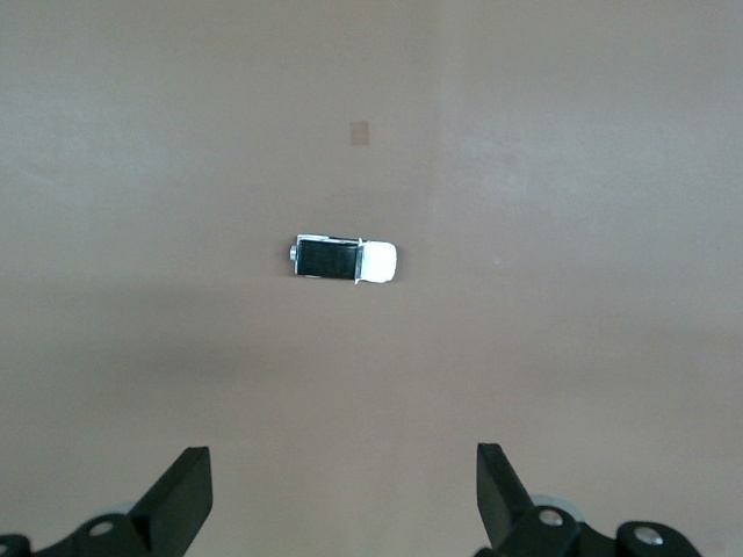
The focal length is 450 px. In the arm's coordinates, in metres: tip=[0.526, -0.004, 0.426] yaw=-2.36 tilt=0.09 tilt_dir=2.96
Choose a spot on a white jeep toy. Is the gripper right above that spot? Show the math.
White jeep toy: pixel (344, 260)
Spot straight below the gripper: (350, 277)
Error right in the image: about -0.007 m
Error up in the image: about 0.028 m
Image right, in the arm's axes = (cos(yaw), sin(yaw)) = (cos(-2.36), sin(-2.36)) = (-0.710, -0.704)
Image up, in the arm's axes = (-sin(yaw), cos(yaw)) = (0.704, -0.710)
Move = error right * image right + error up * image up = -0.007 * (-0.710, -0.704) + 0.028 * (0.704, -0.710) = (0.025, -0.015) m
Target = tip + move = (0.526, -0.004) + (0.025, -0.015) = (0.551, -0.019) m
Distance to move = sqrt(0.025^2 + (-0.015)^2) = 0.029 m
Lined up (within 0.02 m)? 0.029 >= 0.02, so no
